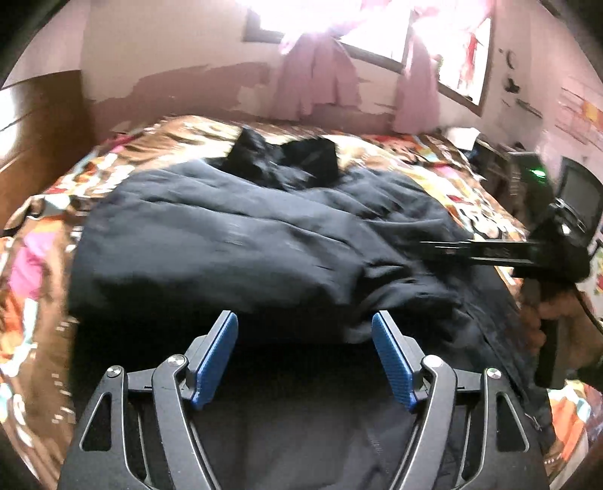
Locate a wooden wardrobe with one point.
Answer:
[34,132]

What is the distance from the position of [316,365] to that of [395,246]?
0.466ft

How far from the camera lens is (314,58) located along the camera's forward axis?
0.781 metres

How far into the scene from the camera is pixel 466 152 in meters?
1.057

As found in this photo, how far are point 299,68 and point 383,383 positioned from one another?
3.765 ft

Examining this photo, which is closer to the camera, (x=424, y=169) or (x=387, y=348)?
(x=387, y=348)

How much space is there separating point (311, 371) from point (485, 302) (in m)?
0.244

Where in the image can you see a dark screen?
(580, 196)

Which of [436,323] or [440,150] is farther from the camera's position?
[440,150]

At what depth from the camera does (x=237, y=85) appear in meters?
0.860

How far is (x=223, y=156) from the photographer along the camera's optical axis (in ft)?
1.220

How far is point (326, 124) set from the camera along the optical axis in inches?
41.70

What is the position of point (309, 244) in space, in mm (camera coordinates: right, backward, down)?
(5, -178, -7)

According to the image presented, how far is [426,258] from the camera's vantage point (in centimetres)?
22.2

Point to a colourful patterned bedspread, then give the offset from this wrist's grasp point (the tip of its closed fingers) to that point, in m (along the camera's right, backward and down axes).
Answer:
(414,161), offset (0.535, -0.812, -0.470)

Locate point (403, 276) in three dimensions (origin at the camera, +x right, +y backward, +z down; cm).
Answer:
(9.5, -20.3, 2.1)

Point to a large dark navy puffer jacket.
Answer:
[234,234]

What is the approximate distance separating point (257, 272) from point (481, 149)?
5.271ft

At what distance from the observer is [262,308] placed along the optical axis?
0.140 meters

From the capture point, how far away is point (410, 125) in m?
1.098

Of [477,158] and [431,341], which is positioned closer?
[431,341]
